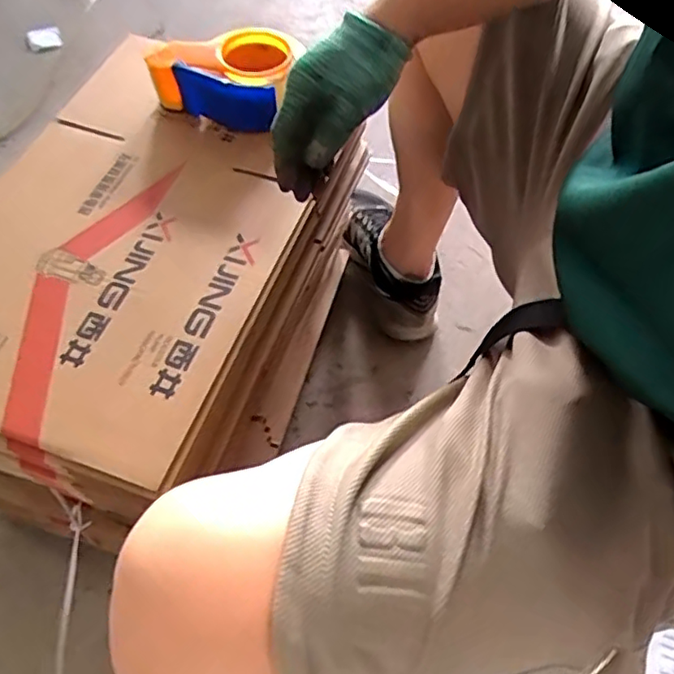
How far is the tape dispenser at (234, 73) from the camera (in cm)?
69.9
